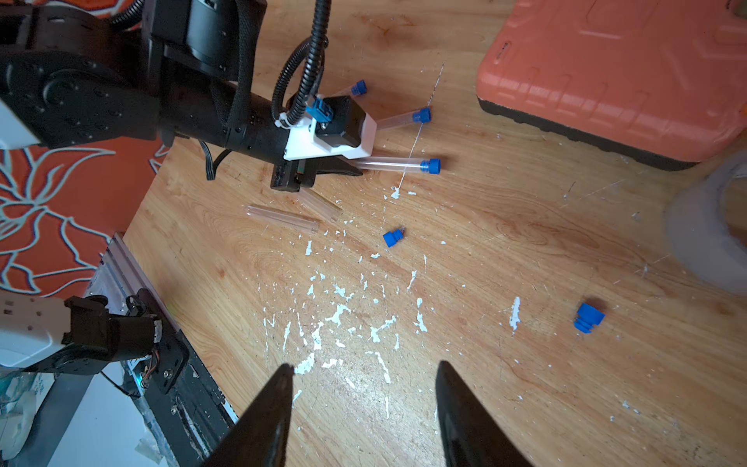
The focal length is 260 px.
### How far laterally do the gripper fingers have to travel to be aligned with the blue stopper at pixel [590, 316] (centimeters)?
Close to 18.3 centimetres right.

### If I wanted my jaws lined up with the bare tube at pixel [289, 219], how far would I slide sideways (centimeters)?
For the bare tube at pixel [289, 219]: 11.6 centimetres left.

### find the forward offset of the bare tube at pixel [289, 219] from the fingertips along the gripper's axis
Answer in centimeters.
The bare tube at pixel [289, 219] is 28.9 centimetres ahead.

### Tell me how much farther the gripper must advance to line up with the blue stopper at pixel [590, 316]. Answer in centimeters.
I'd say 10.0 centimetres.

